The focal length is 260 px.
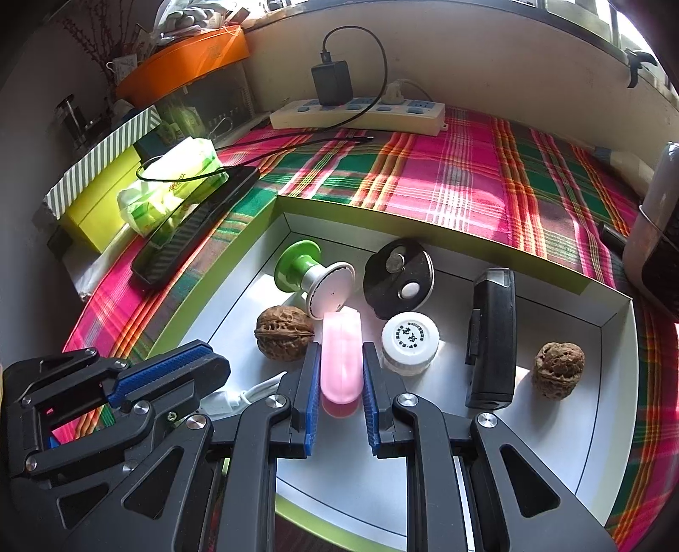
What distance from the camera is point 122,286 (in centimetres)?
20.4

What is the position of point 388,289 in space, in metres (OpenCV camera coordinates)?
(0.026, 0.003, 0.130)

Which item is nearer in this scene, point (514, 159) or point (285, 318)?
point (285, 318)

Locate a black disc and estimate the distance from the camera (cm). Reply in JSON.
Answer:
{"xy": [398, 277], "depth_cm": 12.9}

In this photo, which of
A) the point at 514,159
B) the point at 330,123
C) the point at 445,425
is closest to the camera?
the point at 445,425

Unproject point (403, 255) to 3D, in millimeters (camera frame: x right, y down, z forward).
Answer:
(35, -15, 133)

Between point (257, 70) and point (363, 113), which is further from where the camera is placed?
point (257, 70)

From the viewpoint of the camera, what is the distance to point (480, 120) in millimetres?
280

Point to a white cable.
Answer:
(250,392)

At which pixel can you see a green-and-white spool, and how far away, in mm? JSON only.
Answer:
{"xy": [313, 276], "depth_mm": 128}

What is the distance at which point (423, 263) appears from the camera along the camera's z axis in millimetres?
123

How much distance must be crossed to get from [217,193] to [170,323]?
179mm

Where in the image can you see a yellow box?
(102,191)

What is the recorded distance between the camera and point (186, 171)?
0.239 m

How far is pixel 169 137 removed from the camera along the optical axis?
36.0 centimetres

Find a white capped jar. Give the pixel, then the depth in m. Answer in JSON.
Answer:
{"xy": [409, 342], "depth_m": 0.109}

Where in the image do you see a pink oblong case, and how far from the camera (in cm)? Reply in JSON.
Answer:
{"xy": [342, 361], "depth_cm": 10.2}

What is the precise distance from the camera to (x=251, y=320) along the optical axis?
0.494ft

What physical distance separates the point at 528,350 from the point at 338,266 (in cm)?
11.2

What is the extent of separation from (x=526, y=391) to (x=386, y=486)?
3.24 inches

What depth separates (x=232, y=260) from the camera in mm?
148

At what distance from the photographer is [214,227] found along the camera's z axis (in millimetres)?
218

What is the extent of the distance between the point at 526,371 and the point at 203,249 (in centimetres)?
24.9
